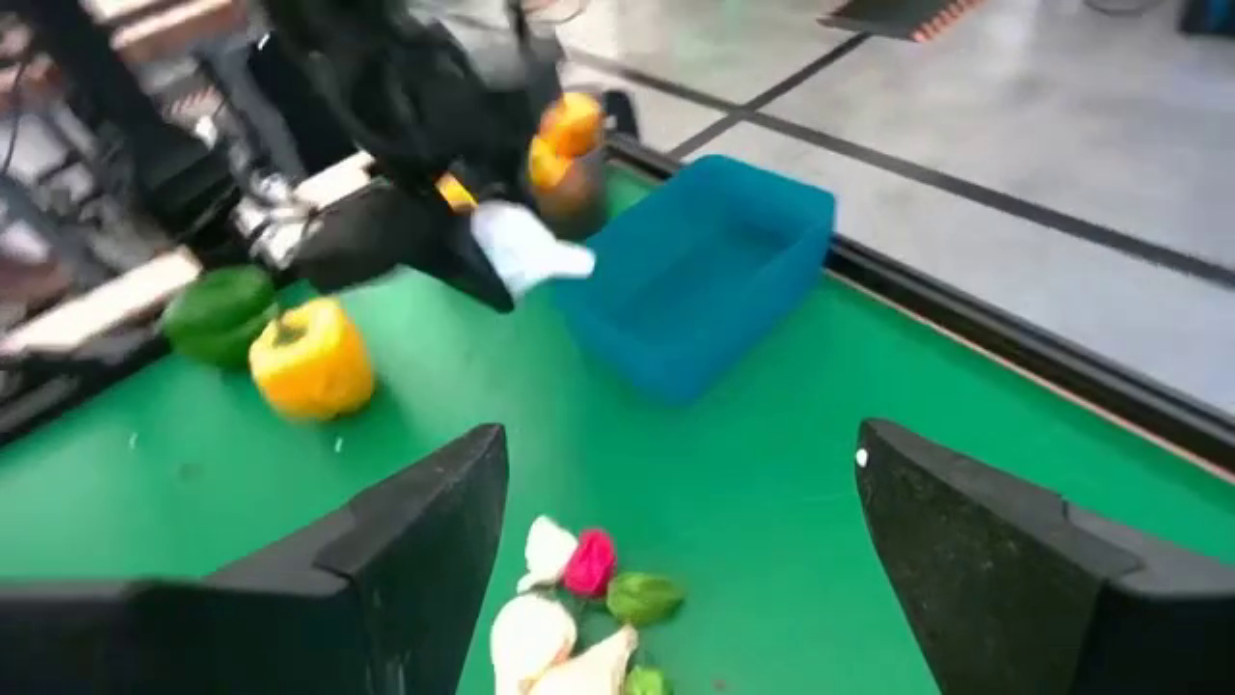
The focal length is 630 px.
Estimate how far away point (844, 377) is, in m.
0.410
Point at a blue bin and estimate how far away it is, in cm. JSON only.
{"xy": [709, 253], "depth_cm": 51.6}
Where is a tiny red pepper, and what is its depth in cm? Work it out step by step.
Position in the image: (593, 560)
Edges: (579, 594), (604, 533)
Size in pixels = √((604 − 579)² + (594 − 533)²) = 66 px
Physical size ≈ 3.4 cm
Depth = focal length × physical size / size in pixels = 630 × 3.4 / 66 = 32.5 cm
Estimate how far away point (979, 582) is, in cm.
7.6
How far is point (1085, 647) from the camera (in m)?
0.061
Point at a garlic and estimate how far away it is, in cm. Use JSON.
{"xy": [550, 541], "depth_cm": 34.4}
